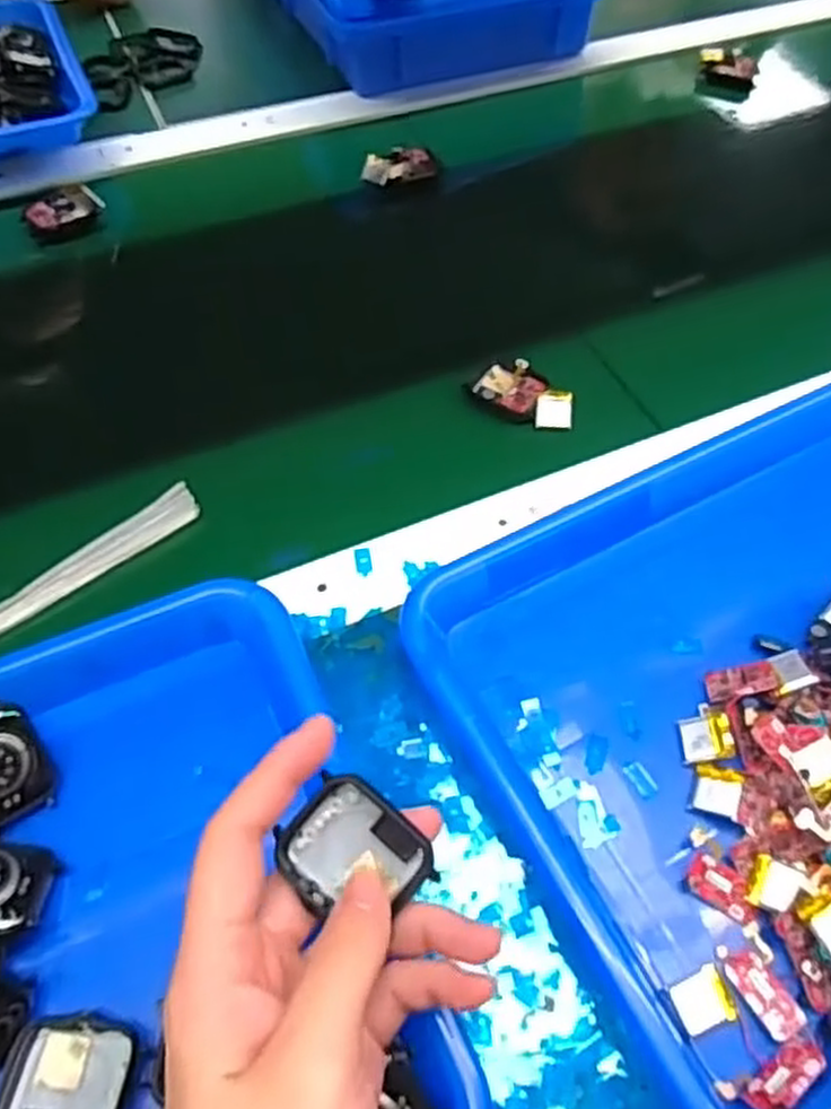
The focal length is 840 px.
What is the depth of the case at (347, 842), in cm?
26.8
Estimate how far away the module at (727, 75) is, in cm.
76.0
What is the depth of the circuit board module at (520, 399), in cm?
49.5
